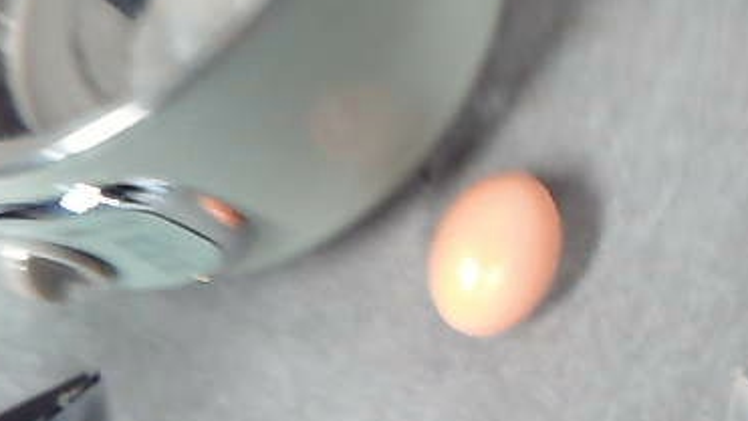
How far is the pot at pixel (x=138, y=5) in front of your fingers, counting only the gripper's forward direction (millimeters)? Around 301mm
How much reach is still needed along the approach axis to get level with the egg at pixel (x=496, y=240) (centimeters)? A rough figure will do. Around 16cm
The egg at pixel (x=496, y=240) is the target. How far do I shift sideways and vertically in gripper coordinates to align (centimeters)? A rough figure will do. Right: 2cm; down: 4cm
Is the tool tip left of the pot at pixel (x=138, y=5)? No
